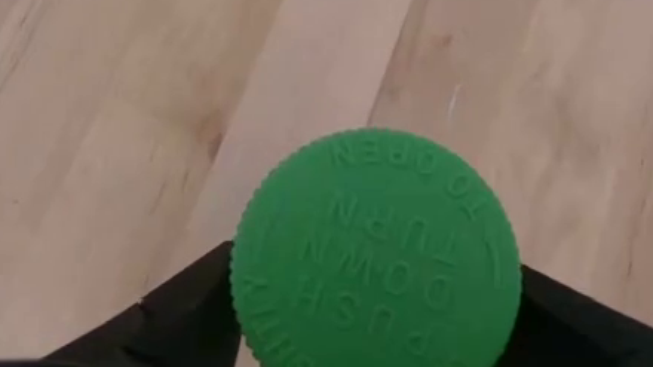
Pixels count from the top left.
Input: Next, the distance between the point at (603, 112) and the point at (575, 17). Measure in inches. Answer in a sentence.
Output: A string stretched from the point at (603, 112) to the point at (575, 17) would measure 1.5 inches.
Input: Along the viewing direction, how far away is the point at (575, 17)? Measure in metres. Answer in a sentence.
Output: From where the picture was taken, the point at (575, 17) is about 0.184 metres away.
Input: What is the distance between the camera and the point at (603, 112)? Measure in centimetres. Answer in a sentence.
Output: From where the picture was taken, the point at (603, 112) is about 17.8 centimetres away.
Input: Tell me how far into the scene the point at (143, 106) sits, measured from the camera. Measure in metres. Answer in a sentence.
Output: The point at (143, 106) sits 0.167 metres from the camera.
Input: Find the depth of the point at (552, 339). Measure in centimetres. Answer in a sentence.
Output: Seen from the camera, the point at (552, 339) lies at a depth of 7.1 centimetres.
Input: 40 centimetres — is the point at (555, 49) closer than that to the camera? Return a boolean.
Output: true
